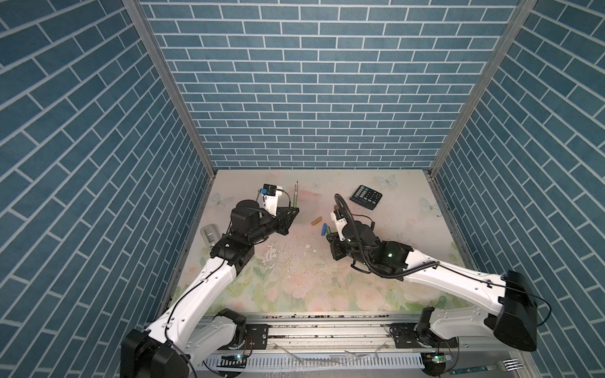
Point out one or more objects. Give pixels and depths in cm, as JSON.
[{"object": "black calculator", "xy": [368, 197], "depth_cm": 109.9}]
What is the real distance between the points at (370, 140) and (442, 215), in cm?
48.5
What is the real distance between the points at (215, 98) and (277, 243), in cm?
65.2
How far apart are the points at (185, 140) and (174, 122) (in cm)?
9.4
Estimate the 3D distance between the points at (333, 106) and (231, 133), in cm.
49.4
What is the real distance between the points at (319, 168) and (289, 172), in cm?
16.8
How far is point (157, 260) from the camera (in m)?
0.835
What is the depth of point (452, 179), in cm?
111.8
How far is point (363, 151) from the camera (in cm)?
117.1
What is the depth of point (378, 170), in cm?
124.9
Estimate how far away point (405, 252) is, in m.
0.547
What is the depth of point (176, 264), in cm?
95.6
